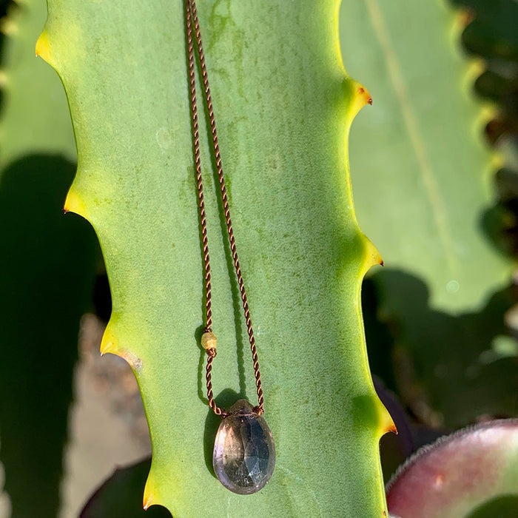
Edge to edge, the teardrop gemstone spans 0.008 m.
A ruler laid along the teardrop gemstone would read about 0.013 m.
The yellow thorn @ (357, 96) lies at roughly 0.120 m from the camera.
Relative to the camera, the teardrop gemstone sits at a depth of 0.125 m.
